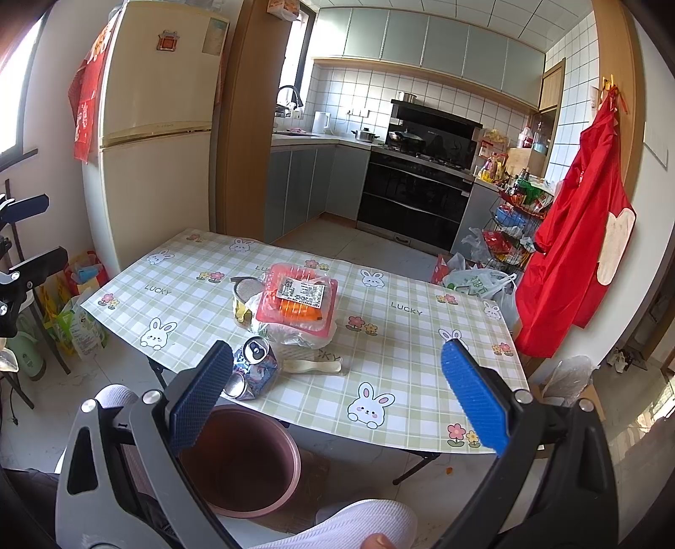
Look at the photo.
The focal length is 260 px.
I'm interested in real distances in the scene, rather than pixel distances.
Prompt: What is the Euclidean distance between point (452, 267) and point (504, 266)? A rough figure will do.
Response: Approx. 0.4 meters

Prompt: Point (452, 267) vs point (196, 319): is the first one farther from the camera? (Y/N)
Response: Y

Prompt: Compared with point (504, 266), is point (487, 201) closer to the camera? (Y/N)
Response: N

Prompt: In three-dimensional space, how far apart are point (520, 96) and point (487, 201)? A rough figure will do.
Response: Approx. 1.1 meters

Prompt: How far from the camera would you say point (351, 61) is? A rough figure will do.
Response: Approx. 2.0 meters

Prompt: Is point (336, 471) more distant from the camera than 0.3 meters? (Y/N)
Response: Y

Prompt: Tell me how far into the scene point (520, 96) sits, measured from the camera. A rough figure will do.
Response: Approx. 1.5 meters

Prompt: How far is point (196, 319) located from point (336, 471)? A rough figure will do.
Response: Approx. 0.7 meters

